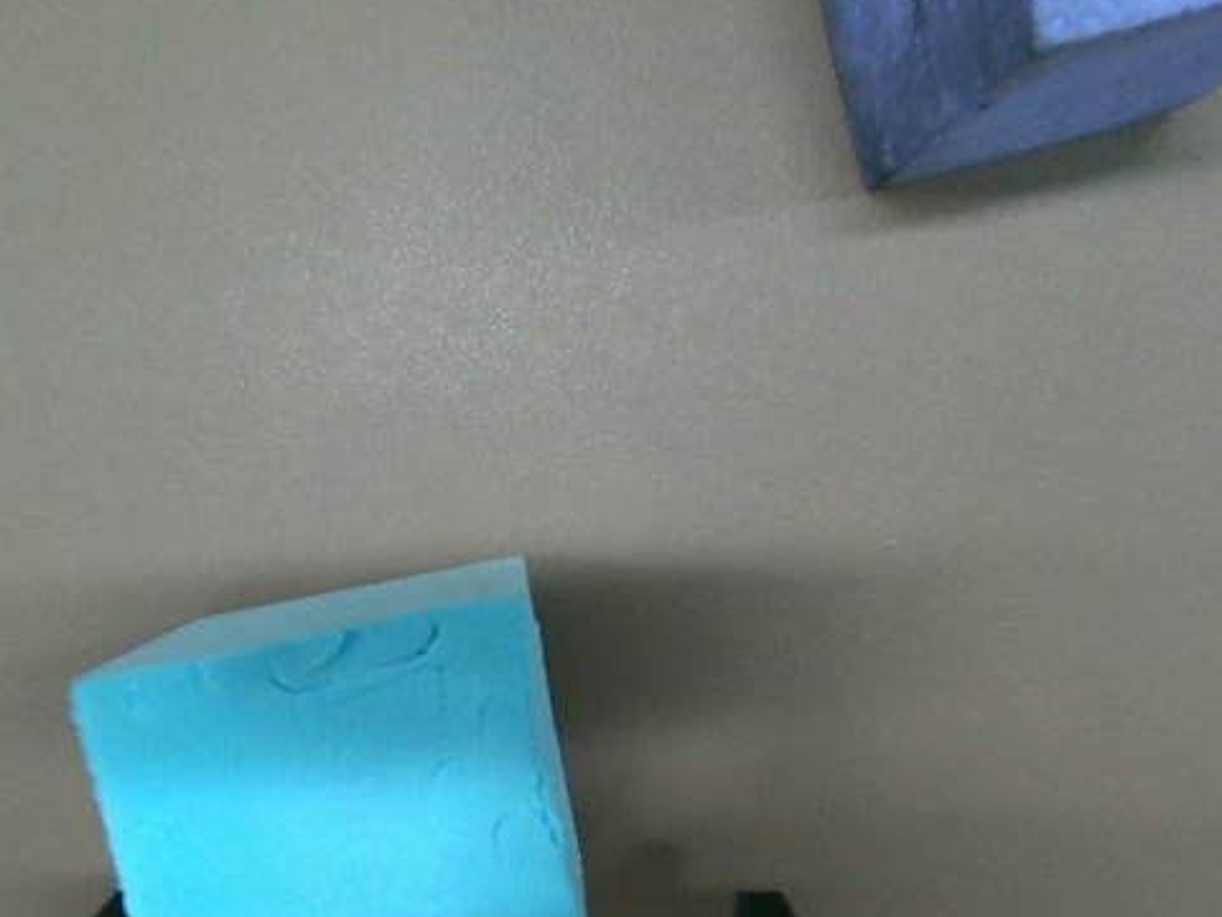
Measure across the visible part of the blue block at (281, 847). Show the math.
Real span ≈ 5.8 cm
Edges: (120, 879), (564, 791)
Span in pixels = sqrt((564 - 120)^2 + (879 - 791)^2) = 453 px
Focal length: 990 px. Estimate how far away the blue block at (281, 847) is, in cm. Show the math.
Depth = focal length * real span / span in pixels = 990 * 5.8 / 453 = 12.7 cm
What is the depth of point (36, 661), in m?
0.182
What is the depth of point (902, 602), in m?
0.182
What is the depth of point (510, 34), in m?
0.173
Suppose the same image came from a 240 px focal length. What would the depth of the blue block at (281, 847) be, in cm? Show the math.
Depth = focal length * real span / span in pixels = 240 * 5.8 / 453 = 3.1 cm
